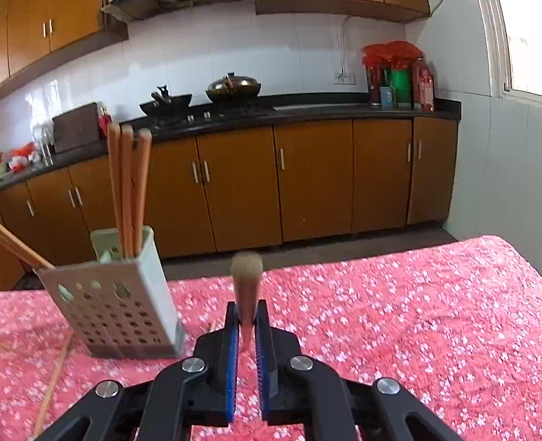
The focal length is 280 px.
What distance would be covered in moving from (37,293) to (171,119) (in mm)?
1320

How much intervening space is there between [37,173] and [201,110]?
3.642 feet

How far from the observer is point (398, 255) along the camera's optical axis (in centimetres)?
44.6

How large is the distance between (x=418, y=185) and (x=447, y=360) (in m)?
1.530

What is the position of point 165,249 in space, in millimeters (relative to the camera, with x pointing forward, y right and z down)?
(1551, -614, 164)

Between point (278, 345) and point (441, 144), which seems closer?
point (278, 345)

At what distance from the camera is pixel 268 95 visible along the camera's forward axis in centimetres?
179.3

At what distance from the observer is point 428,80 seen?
1367 mm

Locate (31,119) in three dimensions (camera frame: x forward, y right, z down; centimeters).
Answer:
(155.9, -193.3, -89.4)

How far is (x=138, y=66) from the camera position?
158.2 cm

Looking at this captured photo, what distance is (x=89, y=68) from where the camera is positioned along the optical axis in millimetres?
1511

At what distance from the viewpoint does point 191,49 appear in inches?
62.62

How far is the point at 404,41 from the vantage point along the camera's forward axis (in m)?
1.569

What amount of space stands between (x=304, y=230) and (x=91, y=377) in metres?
1.429

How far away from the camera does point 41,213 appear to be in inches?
52.45

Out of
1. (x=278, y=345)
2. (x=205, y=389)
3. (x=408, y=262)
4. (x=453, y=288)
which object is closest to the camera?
(x=205, y=389)

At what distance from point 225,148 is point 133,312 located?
119.7cm

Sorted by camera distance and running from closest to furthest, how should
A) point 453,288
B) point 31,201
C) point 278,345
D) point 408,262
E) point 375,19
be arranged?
point 278,345
point 453,288
point 408,262
point 31,201
point 375,19

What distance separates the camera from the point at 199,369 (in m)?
0.071

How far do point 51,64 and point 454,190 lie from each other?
2915 mm

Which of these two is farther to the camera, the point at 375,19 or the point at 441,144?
the point at 375,19

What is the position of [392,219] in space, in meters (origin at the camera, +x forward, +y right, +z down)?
(1.642, 0.764, -0.013)
